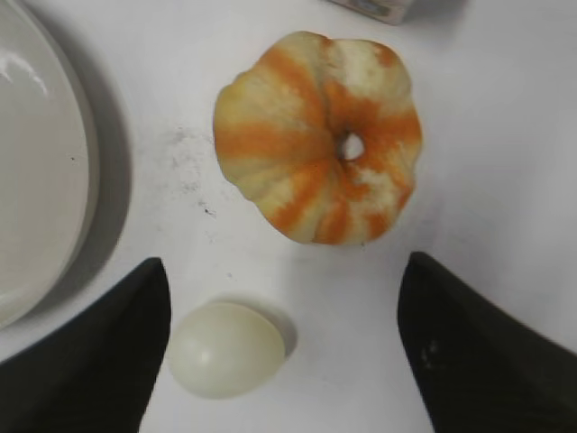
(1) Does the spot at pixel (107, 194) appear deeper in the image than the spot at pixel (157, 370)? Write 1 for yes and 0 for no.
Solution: 1
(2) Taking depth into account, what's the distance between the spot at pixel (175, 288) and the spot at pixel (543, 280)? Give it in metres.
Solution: about 0.183 metres
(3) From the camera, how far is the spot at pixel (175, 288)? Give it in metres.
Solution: about 0.234 metres
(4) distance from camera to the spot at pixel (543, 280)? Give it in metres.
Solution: about 0.214 metres
